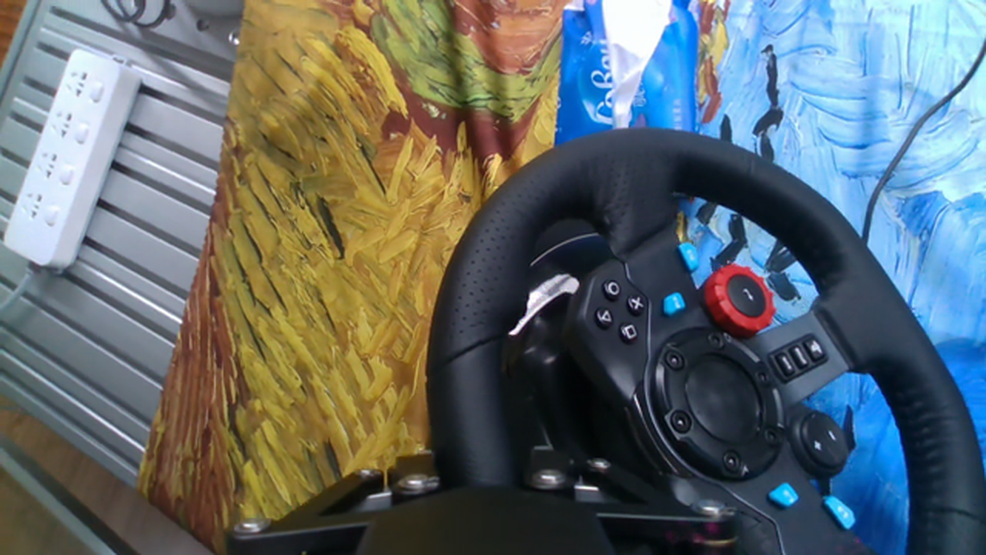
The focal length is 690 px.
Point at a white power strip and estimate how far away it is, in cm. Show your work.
Position in the image: (100, 84)
Opposite edges: (34, 263), (109, 59)
Span in the image = √((109 - 34)² + (263 - 59)²) = 217 px
True span ≈ 19.8 cm
Distance = focal length × true span / span in the image = 690 × 19.8 / 217 = 63.0 cm
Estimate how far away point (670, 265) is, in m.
0.19
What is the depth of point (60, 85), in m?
0.64
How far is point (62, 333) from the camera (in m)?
0.65
